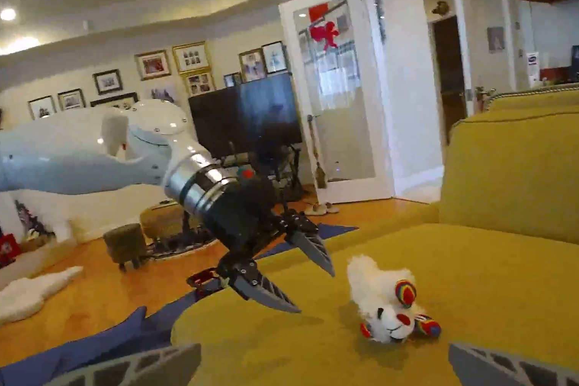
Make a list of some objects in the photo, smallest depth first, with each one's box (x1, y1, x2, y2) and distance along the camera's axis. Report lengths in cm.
- white stuffed toy: [347, 255, 441, 344], 42.7 cm
- red bow: [310, 21, 340, 51], 349.9 cm
- framed picture: [28, 96, 57, 120], 403.7 cm
- framed picture: [93, 69, 123, 95], 437.1 cm
- black flat-screen TV: [189, 73, 302, 159], 438.0 cm
- framed picture: [135, 50, 172, 80], 457.5 cm
- framed picture: [261, 41, 288, 75], 463.8 cm
- framed picture: [172, 41, 211, 75], 481.1 cm
- framed picture: [239, 48, 267, 82], 483.4 cm
- framed picture: [185, 72, 215, 97], 490.7 cm

